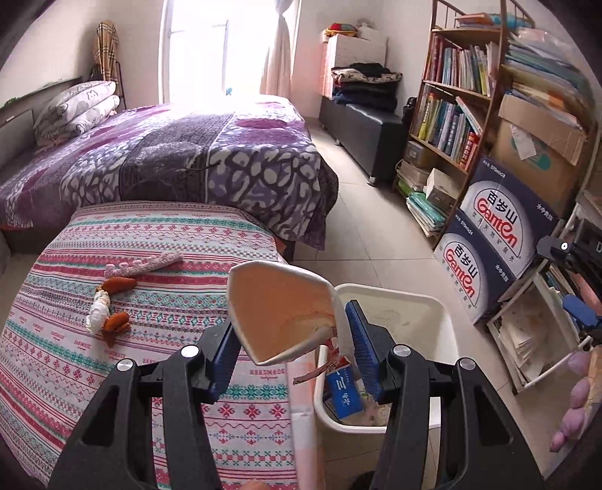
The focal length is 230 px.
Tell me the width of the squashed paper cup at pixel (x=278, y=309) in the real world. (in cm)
4.5 centimeters

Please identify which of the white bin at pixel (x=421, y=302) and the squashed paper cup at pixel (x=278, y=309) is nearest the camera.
the squashed paper cup

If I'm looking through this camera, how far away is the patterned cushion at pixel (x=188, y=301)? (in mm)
301 millimeters

